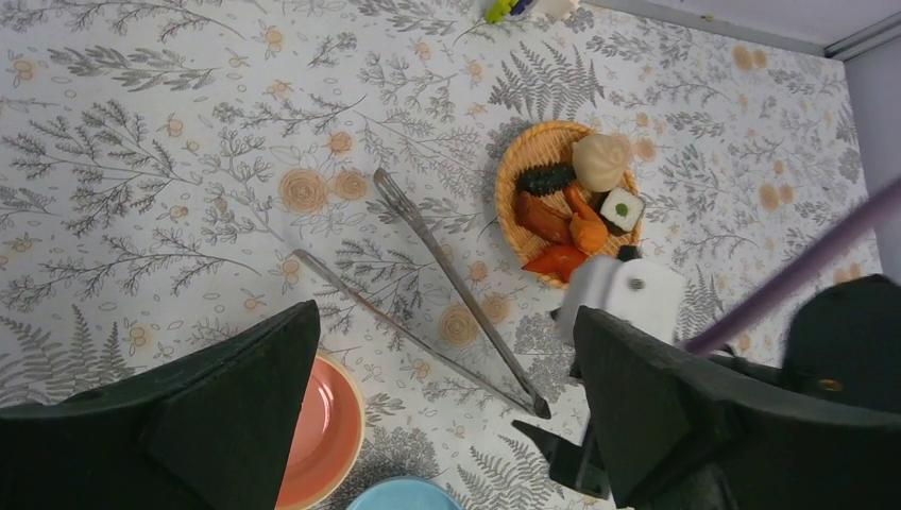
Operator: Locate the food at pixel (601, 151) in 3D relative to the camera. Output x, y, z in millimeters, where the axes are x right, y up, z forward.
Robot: (147, 107, 450)
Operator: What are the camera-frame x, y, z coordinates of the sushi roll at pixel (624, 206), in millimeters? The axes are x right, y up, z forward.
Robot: (179, 55, 475)
